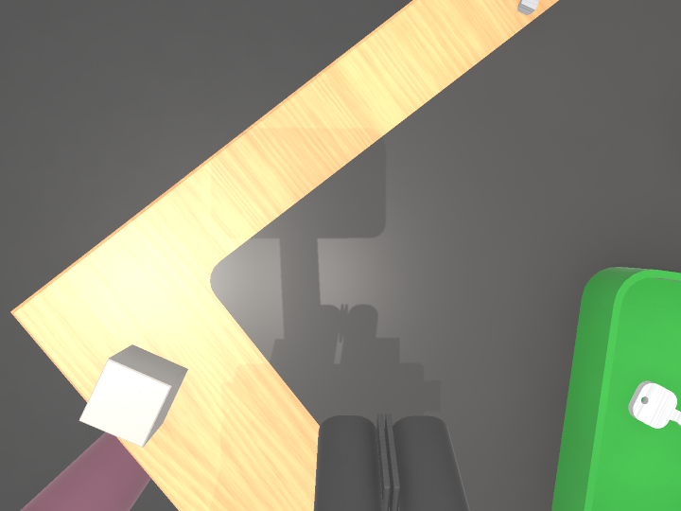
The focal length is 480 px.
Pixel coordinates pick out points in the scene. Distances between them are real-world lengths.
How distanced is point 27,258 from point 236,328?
107.5 centimetres

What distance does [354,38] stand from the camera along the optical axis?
1.124 m

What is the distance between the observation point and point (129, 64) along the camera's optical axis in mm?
1093

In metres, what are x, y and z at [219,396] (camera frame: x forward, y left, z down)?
(0.241, 0.061, 0.071)

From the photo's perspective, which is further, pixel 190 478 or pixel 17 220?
pixel 17 220

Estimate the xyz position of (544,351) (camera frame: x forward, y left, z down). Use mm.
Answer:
(249, -106, 50)

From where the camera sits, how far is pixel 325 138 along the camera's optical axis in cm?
24.1

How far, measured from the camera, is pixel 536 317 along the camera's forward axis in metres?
0.249

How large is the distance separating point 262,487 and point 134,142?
1.029m

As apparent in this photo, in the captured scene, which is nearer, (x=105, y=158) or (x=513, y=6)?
(x=513, y=6)

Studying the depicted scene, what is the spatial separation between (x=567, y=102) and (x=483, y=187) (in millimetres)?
62

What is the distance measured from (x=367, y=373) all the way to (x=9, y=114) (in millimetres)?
1191

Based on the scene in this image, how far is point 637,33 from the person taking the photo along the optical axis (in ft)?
0.814

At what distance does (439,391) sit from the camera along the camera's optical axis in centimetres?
24.6

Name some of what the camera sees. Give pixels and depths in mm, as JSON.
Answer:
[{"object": "tray", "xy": [639, 358], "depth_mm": 250}, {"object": "key", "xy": [654, 405], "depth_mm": 247}, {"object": "block", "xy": [133, 395], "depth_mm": 209}]

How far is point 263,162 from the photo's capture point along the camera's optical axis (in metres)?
0.240

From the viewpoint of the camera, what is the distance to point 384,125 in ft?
0.797
